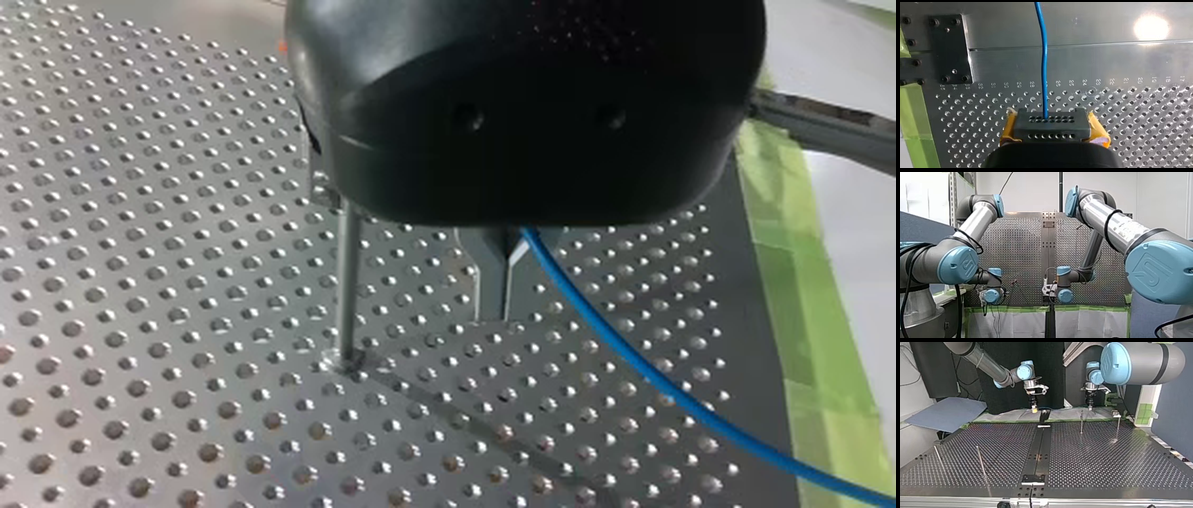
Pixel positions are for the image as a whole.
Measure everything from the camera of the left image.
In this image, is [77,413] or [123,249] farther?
[123,249]

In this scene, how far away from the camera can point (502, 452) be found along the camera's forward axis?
0.29m

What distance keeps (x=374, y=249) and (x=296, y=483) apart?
0.13 metres

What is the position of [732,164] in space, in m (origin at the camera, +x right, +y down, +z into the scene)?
(0.195, -0.077, 0.454)

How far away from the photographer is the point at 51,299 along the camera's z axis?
30.0 centimetres

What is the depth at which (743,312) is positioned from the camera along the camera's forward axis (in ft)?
1.21

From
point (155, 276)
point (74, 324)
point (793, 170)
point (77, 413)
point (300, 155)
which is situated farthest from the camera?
point (793, 170)

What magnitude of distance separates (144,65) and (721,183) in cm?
38.8

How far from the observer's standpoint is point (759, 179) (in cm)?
44.6

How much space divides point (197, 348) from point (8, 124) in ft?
0.62

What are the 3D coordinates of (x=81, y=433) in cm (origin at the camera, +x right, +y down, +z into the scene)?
(-15.4, 6.5, 26.5)

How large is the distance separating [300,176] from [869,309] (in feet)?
1.14

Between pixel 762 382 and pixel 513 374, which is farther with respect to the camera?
pixel 762 382

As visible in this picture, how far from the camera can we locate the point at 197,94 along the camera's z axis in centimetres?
40.8

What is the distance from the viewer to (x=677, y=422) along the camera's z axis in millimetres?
316

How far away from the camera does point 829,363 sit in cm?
35.6

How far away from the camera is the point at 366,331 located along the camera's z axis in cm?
31.8

